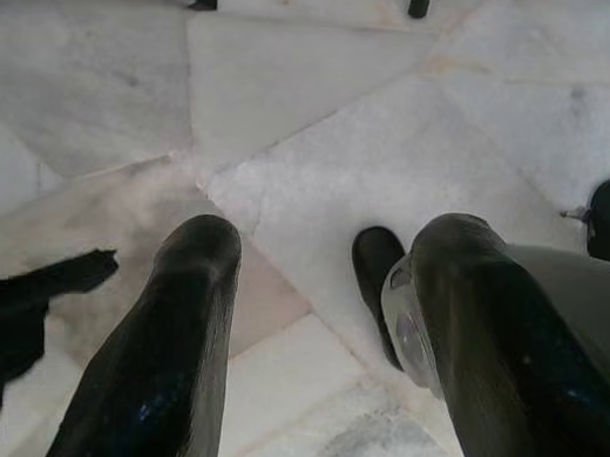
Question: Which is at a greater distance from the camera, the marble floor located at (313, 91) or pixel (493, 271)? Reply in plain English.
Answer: Comparing pixel (493, 271) and the marble floor located at (313, 91), the more distant object is the marble floor located at (313, 91).

